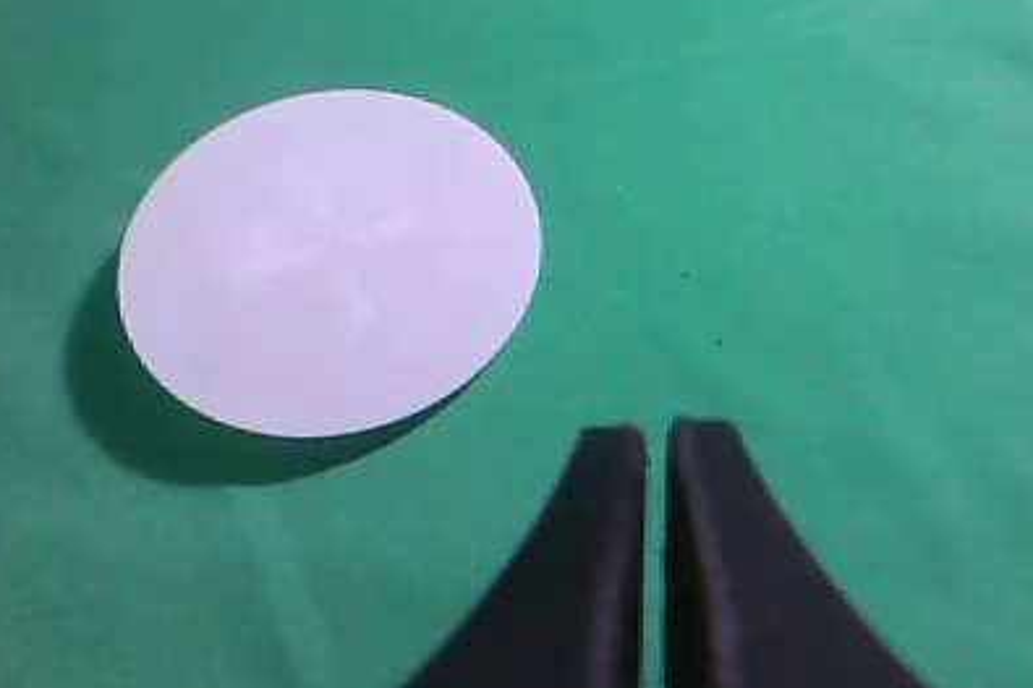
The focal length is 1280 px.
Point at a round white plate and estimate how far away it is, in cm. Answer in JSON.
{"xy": [333, 260], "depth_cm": 37.0}
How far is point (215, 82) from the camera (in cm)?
42.8
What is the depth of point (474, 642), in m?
0.081
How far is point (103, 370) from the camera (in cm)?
36.3
